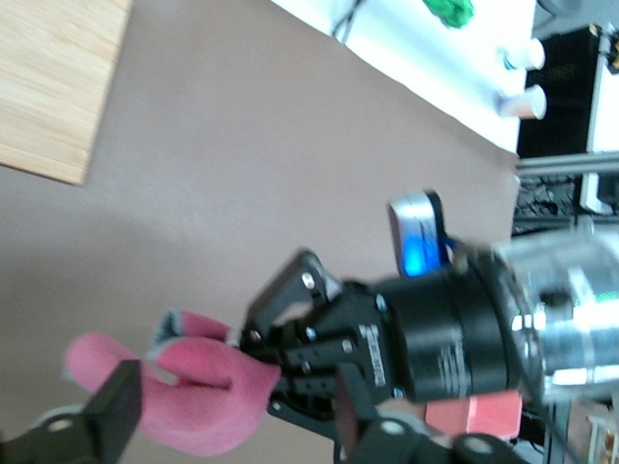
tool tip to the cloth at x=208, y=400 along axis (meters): 0.036
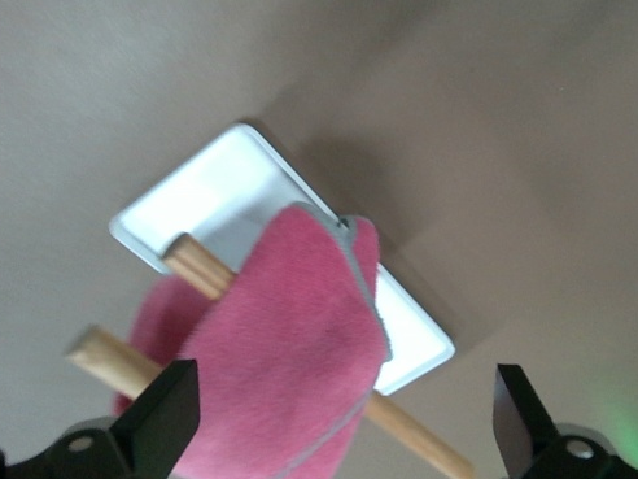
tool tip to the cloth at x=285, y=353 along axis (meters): 0.047
